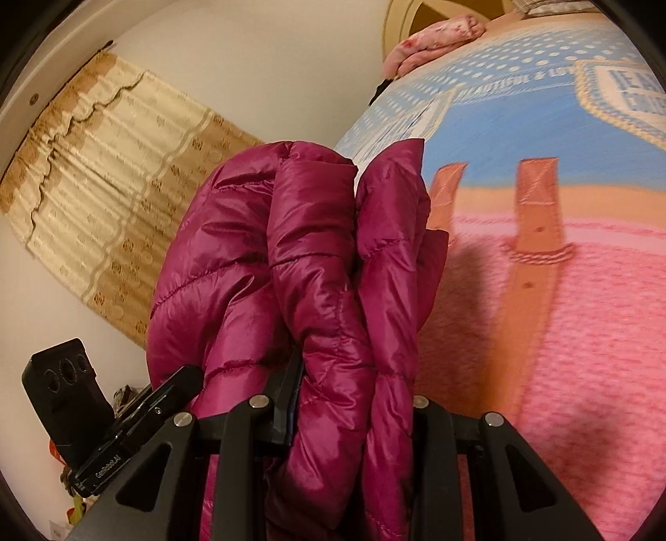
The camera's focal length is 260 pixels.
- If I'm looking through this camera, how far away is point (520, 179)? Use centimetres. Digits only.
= 18.1
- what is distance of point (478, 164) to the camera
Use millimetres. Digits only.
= 239
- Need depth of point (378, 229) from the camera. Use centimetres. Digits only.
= 9.5
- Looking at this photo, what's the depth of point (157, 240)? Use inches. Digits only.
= 47.7
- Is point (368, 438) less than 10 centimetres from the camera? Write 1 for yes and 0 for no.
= 1
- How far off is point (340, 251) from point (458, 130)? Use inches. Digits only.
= 13.6
